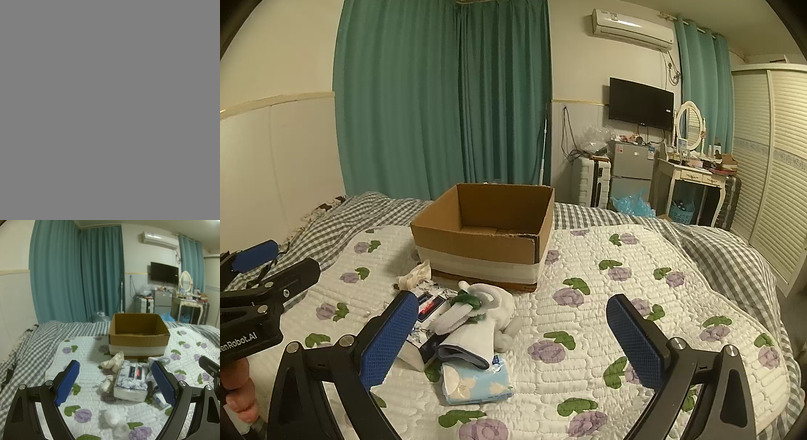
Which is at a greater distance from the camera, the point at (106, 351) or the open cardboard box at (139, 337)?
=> The point at (106, 351).
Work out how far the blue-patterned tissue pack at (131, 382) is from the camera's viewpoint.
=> 0.231 metres.
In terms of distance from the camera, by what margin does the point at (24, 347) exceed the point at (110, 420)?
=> 0.259 metres.
